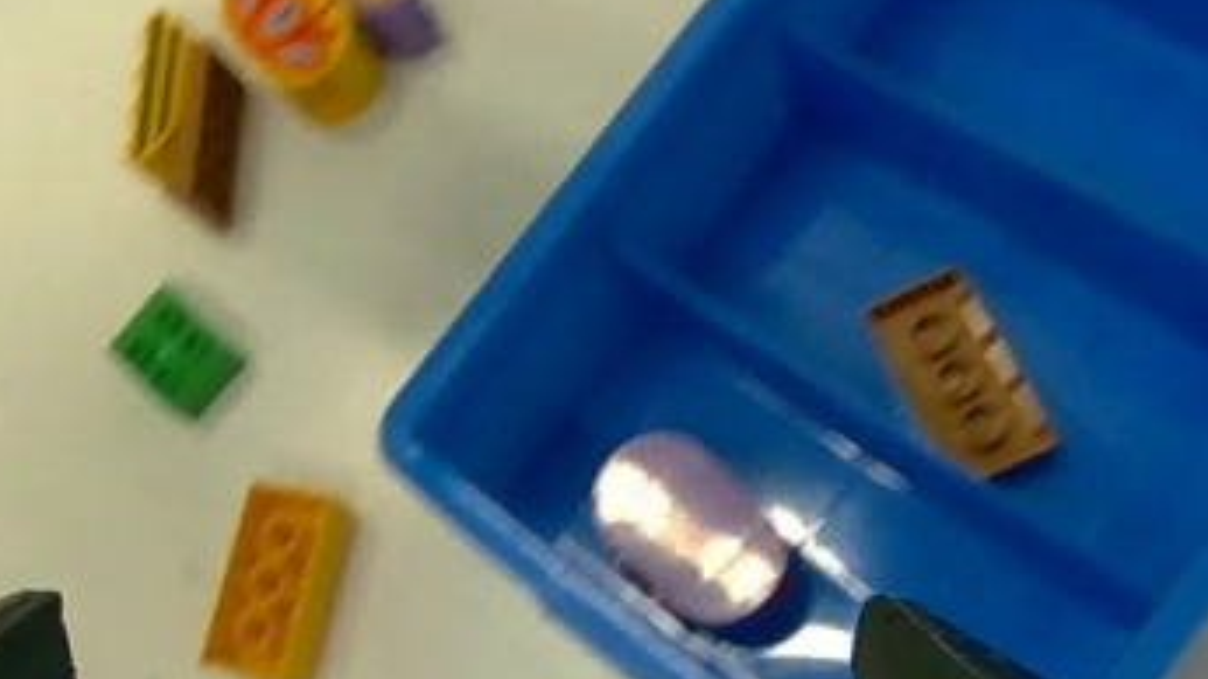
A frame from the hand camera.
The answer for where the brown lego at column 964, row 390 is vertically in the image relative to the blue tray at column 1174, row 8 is down.
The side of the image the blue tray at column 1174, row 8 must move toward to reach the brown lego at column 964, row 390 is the left.
